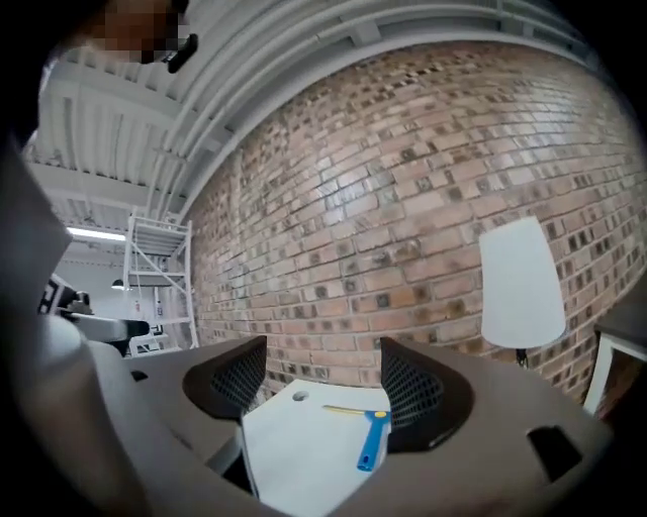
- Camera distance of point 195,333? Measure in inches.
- Around 41.6 in.
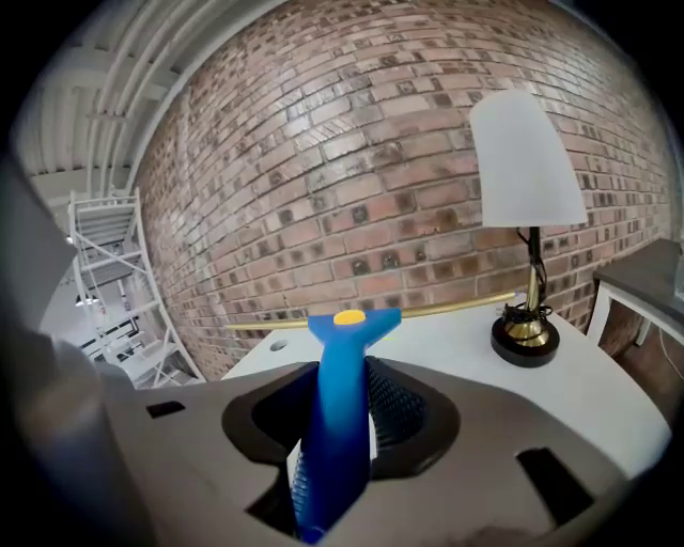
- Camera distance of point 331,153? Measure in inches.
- Around 13.9 in.
